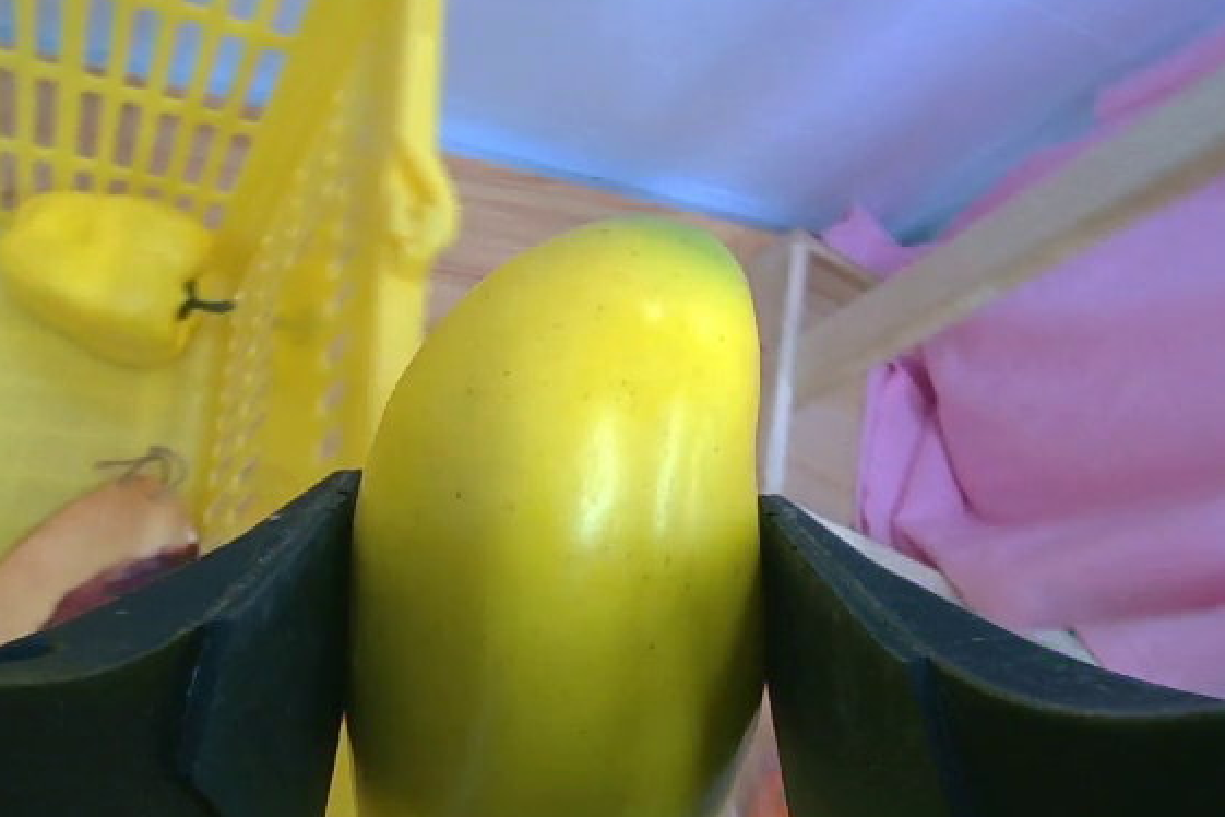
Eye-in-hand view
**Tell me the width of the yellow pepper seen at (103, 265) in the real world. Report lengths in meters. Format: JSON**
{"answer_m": 0.088}

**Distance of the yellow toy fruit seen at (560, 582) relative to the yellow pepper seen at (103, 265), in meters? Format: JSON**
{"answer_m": 0.333}

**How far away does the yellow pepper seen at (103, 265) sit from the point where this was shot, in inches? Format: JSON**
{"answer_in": 14.2}

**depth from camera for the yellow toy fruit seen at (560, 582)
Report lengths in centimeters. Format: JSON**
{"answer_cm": 10.1}

